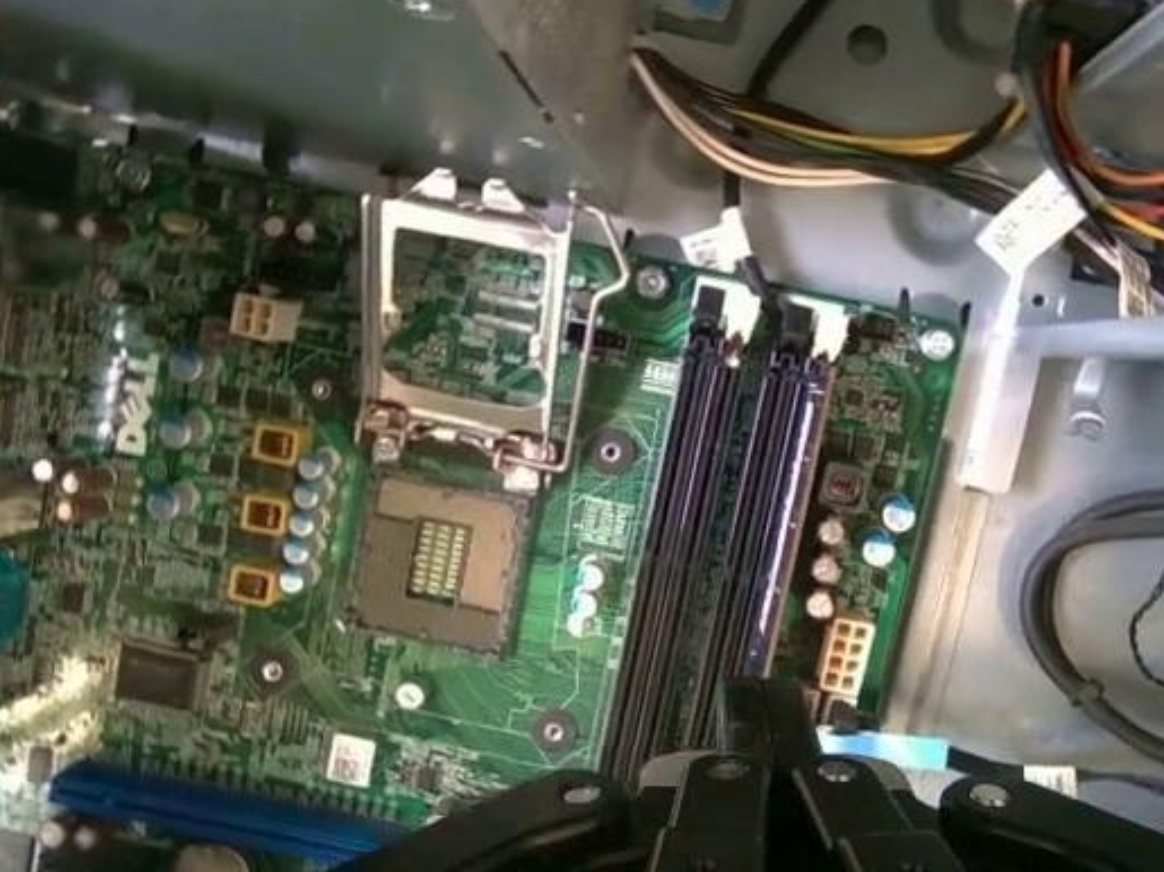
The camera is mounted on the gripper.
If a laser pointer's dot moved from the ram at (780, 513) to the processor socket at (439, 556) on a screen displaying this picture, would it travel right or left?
left
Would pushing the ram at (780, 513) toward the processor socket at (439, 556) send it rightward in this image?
no
